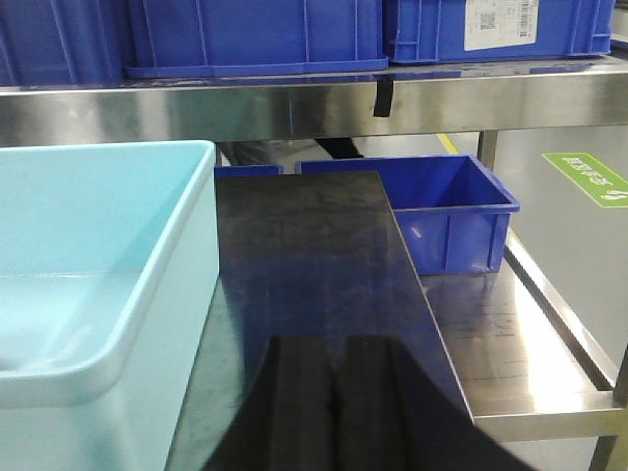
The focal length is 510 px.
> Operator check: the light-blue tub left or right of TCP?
Left.
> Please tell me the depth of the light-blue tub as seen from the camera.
15.6 inches.
